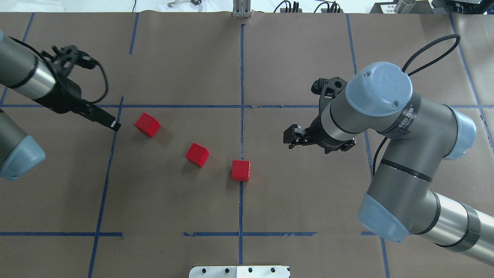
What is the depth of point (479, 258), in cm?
41.7
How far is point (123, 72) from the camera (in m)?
0.936
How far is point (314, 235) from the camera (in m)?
0.759
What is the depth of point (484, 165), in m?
0.833
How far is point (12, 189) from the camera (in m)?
0.792
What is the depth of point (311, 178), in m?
0.816
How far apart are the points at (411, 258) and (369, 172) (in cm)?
25.3
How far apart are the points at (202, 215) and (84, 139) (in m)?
0.453
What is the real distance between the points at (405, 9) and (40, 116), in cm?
138.6
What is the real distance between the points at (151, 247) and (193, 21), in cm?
79.9
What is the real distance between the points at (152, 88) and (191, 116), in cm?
17.4
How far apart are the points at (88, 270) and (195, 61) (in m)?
0.714
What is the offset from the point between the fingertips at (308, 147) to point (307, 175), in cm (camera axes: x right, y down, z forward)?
2.9, 9.0, 14.8
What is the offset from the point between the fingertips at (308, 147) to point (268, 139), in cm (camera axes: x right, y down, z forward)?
-8.4, -2.1, 19.1
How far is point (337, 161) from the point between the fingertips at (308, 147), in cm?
21.1
